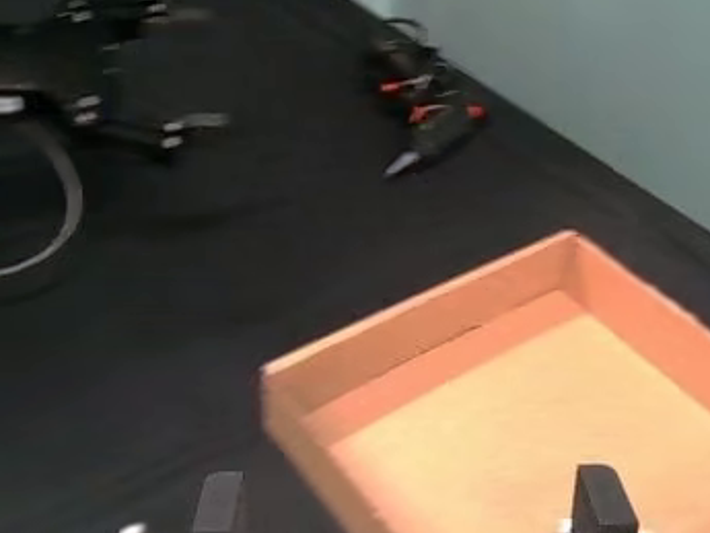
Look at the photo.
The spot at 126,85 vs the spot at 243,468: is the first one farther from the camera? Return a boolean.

true

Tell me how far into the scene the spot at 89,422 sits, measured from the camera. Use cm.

37.8 centimeters

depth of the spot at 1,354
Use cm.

40.3 centimeters

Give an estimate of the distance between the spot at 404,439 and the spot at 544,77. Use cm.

71.1 centimeters

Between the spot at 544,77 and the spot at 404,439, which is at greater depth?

the spot at 544,77

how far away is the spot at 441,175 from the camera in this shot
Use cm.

56.2 centimeters

